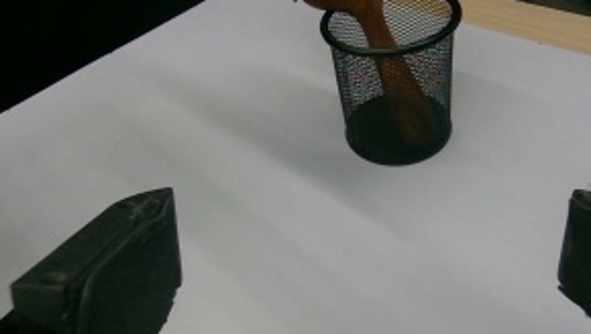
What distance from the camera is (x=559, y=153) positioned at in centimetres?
29.5

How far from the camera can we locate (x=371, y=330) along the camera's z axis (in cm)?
24.0

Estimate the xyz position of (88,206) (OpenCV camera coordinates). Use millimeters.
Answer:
(-164, 32, 364)

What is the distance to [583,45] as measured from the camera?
15.91 inches

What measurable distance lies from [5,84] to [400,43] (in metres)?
0.56

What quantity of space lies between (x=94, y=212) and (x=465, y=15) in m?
0.42

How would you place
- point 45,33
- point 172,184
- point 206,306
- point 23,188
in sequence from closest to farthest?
1. point 206,306
2. point 172,184
3. point 23,188
4. point 45,33

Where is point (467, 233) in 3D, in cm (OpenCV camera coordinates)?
(10.9, 4.2, 26.9)

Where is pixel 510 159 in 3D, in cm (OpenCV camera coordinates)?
(15.2, -0.5, 30.2)

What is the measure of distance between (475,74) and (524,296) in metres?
0.21

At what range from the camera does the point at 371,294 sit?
25.5cm

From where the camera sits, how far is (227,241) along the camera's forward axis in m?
0.31

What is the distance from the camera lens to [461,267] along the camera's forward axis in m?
0.25

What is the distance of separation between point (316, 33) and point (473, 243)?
0.30m

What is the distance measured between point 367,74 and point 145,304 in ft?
0.74

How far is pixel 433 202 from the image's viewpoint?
29.1 cm

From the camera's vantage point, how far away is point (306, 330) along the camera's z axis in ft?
0.82

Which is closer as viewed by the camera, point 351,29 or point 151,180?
point 351,29

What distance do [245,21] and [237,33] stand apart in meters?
0.03

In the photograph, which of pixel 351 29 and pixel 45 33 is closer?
pixel 351 29

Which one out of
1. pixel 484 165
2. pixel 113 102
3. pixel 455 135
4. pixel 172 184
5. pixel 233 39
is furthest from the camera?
pixel 233 39

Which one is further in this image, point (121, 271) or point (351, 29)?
point (351, 29)

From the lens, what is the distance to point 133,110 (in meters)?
0.45
